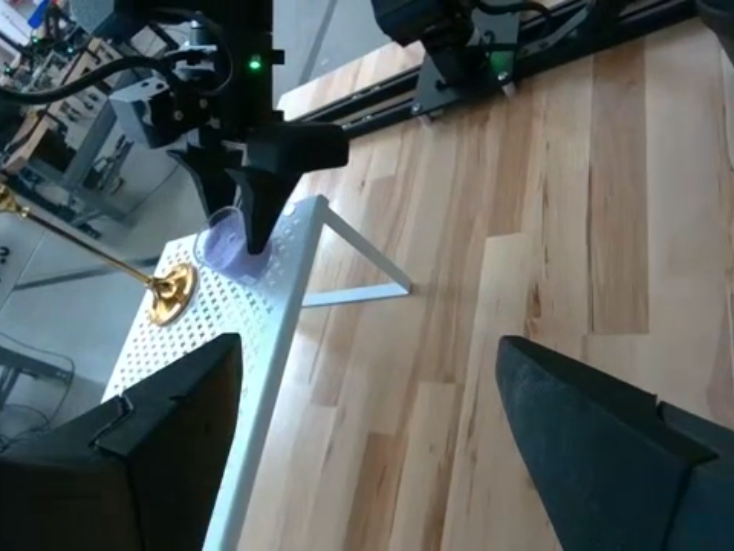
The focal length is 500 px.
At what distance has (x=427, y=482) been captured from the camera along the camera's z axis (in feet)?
1.311

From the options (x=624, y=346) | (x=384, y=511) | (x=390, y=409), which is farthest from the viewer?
(x=390, y=409)

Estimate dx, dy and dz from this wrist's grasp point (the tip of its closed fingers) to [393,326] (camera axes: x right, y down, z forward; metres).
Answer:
(0.025, 0.031, 0.391)

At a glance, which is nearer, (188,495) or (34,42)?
(188,495)

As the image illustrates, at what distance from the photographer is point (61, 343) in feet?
10.757

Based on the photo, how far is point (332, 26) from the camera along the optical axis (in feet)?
10.286

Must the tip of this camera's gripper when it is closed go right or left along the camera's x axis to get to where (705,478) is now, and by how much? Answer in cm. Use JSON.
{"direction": "right", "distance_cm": 3.7}

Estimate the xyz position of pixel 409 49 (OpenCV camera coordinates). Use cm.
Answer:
(5.9, -32.9, 72.9)

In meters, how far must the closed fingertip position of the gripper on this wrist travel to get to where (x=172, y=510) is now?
0.052

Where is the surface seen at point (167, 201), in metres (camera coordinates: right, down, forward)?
(-1.414, -0.525, 3.393)

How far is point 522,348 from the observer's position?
3.96 inches

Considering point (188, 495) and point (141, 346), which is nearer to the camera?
point (188, 495)

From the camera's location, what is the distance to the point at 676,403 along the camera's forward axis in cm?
33.2

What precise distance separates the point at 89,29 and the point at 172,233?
3033 mm

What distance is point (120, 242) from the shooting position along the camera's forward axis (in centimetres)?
354.2

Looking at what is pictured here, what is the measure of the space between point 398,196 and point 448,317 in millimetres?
186

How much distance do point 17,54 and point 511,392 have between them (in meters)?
4.931

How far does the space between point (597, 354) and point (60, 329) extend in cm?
390.0

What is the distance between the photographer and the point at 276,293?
378 mm

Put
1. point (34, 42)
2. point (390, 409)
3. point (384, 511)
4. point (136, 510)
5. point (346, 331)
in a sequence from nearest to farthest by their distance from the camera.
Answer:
point (136, 510), point (384, 511), point (390, 409), point (346, 331), point (34, 42)

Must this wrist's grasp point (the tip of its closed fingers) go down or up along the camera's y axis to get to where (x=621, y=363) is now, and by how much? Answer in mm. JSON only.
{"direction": "down", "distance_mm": 42}

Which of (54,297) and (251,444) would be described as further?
(54,297)

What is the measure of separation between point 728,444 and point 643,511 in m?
0.014

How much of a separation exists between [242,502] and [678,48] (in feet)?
1.713

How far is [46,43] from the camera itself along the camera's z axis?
3537 millimetres

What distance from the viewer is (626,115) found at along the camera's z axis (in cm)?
46.3

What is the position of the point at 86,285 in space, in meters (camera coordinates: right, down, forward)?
(-2.109, 0.074, 3.539)
